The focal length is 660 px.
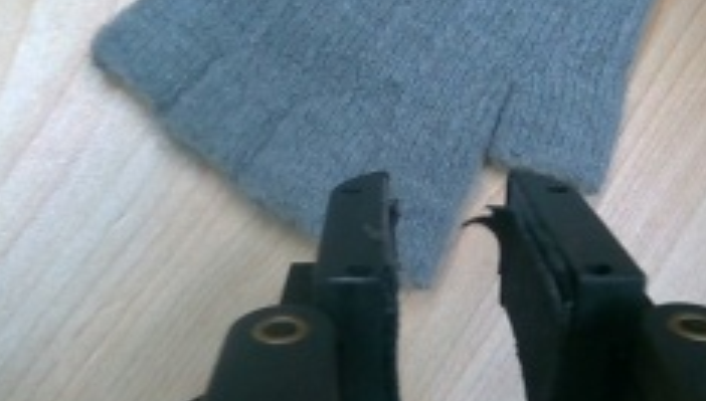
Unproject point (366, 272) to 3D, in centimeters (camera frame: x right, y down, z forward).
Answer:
(0.2, 0.9, 8.1)

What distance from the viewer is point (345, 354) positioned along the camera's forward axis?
0.082 metres

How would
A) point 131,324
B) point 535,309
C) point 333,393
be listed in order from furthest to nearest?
point 131,324 → point 535,309 → point 333,393

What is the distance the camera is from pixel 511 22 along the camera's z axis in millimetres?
168

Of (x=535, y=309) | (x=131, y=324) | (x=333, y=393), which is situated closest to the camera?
(x=333, y=393)

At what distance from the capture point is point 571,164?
15.7cm

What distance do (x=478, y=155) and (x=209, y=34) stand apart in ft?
0.225

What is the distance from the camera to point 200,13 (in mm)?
157

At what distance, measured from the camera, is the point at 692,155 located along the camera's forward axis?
6.48 inches

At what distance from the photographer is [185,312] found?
148 mm

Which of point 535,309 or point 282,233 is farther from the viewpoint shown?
point 282,233

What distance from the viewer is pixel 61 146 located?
15.4 centimetres

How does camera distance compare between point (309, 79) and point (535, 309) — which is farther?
point (309, 79)

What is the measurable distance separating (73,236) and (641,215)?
0.442 feet

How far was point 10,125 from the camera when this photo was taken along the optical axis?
154 millimetres

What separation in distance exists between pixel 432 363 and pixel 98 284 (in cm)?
7.7

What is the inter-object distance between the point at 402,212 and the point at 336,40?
0.045 meters

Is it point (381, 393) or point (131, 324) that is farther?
point (131, 324)

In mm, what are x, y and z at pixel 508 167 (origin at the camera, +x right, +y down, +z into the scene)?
(38, -8, 158)

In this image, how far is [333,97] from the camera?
0.157 meters

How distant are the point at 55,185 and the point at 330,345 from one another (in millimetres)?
102

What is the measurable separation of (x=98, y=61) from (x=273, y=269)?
2.49 inches

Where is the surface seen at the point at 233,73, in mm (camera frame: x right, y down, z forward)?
(-27, -29, 155)
